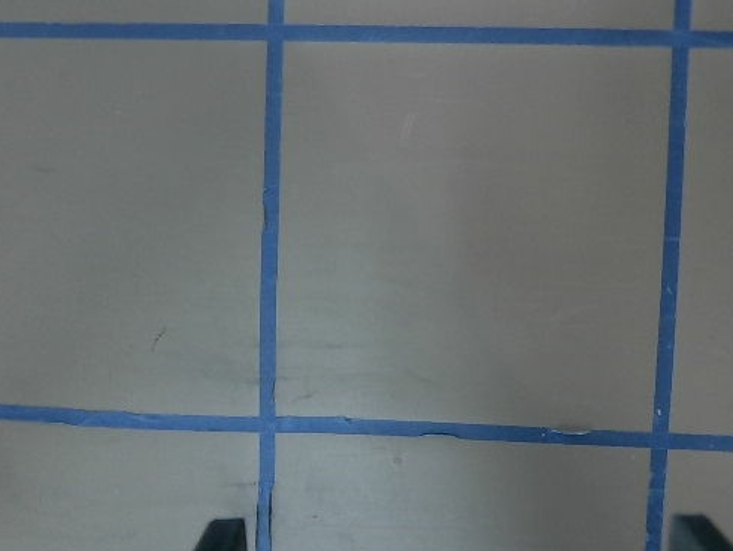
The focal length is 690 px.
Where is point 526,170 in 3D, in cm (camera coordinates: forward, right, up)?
(40.9, 9.6, 6.3)

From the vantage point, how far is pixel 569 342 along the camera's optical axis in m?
0.412

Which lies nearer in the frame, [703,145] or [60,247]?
[703,145]

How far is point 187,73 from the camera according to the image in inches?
16.83

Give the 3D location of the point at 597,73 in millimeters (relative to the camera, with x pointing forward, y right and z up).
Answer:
(402, 137, 119)

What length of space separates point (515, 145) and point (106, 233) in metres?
0.257

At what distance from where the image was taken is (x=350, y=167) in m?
0.420

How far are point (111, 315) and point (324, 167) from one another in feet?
0.534

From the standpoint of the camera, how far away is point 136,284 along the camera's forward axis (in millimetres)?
438

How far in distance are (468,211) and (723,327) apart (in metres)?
0.168

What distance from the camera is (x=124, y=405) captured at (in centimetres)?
44.2

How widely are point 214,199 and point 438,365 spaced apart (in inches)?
6.73

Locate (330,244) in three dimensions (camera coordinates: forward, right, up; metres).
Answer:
(0.424, -0.022, 0.019)

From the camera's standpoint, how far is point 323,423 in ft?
1.410

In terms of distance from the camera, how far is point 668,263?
0.403 m

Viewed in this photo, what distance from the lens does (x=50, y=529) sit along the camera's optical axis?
1.482 feet

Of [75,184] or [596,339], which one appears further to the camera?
[75,184]

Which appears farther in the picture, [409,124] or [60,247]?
[60,247]

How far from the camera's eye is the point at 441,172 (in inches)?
16.32

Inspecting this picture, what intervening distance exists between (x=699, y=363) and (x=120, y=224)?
0.363 metres

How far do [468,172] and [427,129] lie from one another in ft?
0.117
